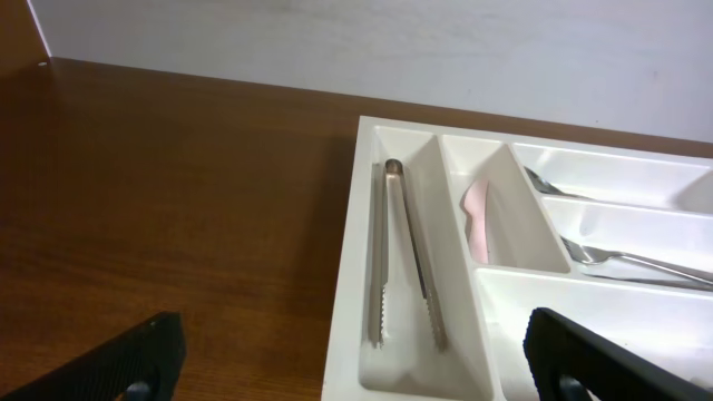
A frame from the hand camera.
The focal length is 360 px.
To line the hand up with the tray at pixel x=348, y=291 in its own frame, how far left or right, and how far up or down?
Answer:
Move the gripper 0.005 m left and 0.079 m down.
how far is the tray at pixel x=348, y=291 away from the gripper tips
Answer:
0.135 m, roughly.
